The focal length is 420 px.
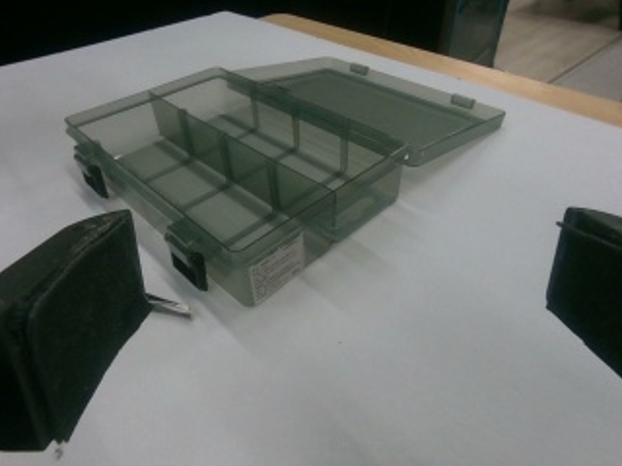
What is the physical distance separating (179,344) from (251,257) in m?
0.055

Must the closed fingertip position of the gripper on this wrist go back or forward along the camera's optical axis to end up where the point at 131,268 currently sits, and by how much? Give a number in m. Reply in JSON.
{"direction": "back", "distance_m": 0.030}

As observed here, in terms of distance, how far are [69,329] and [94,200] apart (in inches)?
9.86

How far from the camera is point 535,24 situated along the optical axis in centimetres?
274.2

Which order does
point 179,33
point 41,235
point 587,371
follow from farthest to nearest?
point 179,33 → point 41,235 → point 587,371

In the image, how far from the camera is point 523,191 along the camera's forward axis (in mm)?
281

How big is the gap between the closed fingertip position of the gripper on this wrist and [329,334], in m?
0.098

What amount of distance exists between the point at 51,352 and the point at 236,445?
0.397 ft

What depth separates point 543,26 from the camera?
105.78 inches

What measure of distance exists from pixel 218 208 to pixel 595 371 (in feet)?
0.717

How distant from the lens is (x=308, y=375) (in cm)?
18.5

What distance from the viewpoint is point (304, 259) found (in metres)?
0.226

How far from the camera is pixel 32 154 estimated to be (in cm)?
33.8

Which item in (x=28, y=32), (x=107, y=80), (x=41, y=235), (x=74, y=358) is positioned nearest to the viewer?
(x=74, y=358)

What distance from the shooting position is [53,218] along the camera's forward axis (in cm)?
27.4

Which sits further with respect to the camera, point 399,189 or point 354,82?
point 354,82

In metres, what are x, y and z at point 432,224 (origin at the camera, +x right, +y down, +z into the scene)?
(0.075, -0.005, 0.259)

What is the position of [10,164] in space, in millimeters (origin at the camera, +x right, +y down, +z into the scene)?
(-233, -53, 327)

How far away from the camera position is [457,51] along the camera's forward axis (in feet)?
5.259

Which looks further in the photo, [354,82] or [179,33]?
[179,33]

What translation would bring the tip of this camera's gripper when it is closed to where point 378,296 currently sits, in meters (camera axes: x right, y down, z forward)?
(0.025, 0.026, 0.106)

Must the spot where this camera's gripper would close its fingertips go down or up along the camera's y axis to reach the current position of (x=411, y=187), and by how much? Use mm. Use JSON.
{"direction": "up", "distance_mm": 38}

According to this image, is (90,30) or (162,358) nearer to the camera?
(162,358)

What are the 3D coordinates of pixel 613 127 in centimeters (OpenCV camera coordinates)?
(24.6, -8.6, 34.0)

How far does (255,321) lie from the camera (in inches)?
8.17

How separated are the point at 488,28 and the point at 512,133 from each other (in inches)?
67.78

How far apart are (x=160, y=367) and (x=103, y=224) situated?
5.18 inches
